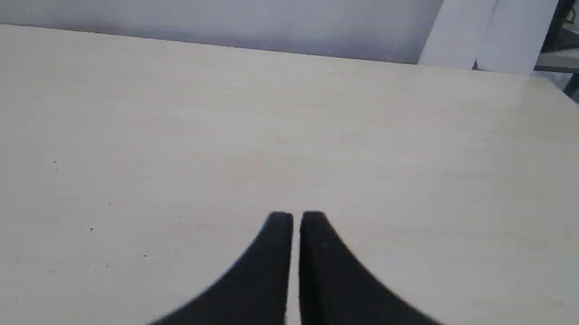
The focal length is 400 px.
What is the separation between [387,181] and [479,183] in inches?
4.14

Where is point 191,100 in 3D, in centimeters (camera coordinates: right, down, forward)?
(-12.4, -6.6, 50.9)

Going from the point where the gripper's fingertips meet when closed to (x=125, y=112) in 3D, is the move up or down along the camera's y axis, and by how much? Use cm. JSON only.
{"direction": "up", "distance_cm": 7.3}

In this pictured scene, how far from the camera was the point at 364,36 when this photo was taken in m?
0.69

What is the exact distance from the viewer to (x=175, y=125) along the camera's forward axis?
0.46 metres

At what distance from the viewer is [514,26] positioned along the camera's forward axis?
68.1cm

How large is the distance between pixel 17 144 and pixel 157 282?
0.23 m

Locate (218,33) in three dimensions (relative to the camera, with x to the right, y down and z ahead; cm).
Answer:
(-12.0, -20.1, 67.8)

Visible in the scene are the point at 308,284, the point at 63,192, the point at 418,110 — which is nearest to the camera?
the point at 308,284

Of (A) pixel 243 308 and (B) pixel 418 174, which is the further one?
(B) pixel 418 174

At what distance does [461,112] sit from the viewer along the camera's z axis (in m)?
0.58

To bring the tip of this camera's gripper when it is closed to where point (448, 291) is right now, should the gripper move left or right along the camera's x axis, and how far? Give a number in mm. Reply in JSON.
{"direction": "right", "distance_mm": 122}

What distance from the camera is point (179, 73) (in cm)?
56.6

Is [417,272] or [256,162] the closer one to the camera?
[417,272]

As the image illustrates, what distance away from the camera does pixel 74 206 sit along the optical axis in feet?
1.12

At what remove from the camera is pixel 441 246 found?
1.169 feet

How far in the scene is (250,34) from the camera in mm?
683

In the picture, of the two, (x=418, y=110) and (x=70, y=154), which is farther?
(x=418, y=110)

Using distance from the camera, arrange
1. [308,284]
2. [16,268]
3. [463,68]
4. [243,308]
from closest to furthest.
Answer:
[243,308] < [308,284] < [16,268] < [463,68]

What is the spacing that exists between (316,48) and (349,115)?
0.22 metres

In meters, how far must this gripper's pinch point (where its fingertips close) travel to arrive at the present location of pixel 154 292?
0.20

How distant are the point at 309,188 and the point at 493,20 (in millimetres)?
491

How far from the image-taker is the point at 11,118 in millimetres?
430

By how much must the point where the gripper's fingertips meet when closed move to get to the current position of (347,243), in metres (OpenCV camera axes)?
(0.046, 0.051, 0.224)

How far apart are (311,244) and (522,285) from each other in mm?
313

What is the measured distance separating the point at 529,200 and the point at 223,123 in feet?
1.13

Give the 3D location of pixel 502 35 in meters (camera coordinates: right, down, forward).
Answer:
(0.360, -0.199, 0.690)
